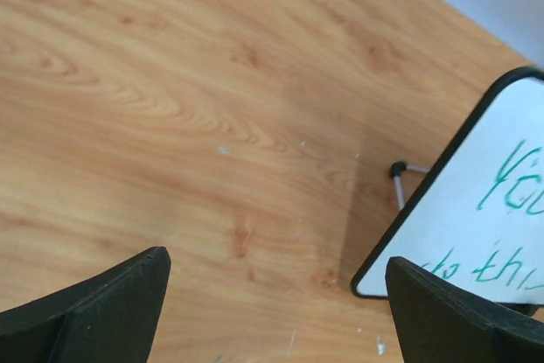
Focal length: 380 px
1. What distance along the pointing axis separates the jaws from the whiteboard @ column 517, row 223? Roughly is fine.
About 0.11 m.
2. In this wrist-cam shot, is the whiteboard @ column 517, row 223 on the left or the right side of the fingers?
Right.
